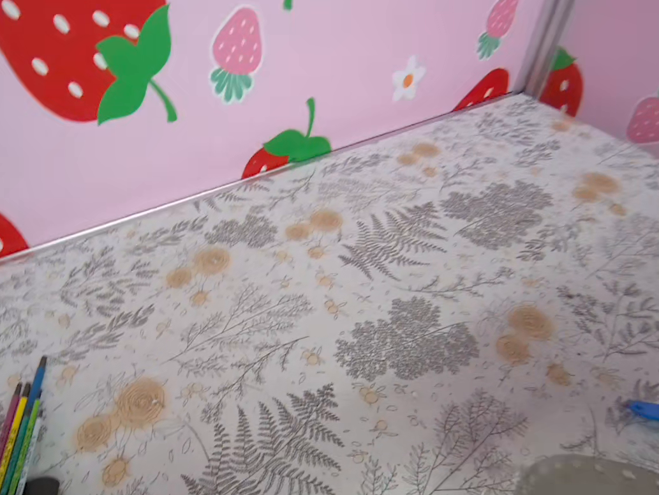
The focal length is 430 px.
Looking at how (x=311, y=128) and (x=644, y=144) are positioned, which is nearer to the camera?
(x=311, y=128)

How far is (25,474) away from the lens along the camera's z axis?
265 mm

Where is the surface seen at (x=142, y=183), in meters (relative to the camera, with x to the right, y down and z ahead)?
(-0.241, -0.075, 0.528)

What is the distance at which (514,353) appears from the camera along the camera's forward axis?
406 mm

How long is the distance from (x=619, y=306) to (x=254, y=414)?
14.54 inches

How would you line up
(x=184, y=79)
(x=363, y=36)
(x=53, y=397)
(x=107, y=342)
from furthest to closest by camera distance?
(x=363, y=36)
(x=184, y=79)
(x=107, y=342)
(x=53, y=397)

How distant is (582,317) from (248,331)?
1.052 ft

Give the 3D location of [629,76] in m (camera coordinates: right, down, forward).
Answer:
(0.437, -0.230, 0.733)

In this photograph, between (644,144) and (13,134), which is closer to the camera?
(13,134)

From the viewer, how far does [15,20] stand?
38.1 cm

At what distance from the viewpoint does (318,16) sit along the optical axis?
55.9 cm

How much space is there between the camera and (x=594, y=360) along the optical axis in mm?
407

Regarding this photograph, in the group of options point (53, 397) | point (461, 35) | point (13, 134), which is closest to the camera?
point (53, 397)

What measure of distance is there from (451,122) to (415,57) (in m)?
0.109

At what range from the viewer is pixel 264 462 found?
12.20 inches

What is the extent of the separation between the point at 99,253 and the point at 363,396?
328 millimetres

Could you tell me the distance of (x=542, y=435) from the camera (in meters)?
0.350

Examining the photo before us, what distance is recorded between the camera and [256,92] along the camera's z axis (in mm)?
559

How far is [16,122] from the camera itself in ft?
1.367

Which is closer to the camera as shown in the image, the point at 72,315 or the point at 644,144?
the point at 72,315

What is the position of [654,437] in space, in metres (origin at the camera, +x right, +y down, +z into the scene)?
(0.250, 0.140, 0.359)

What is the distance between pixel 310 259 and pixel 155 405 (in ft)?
0.714

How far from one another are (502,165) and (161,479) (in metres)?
0.560
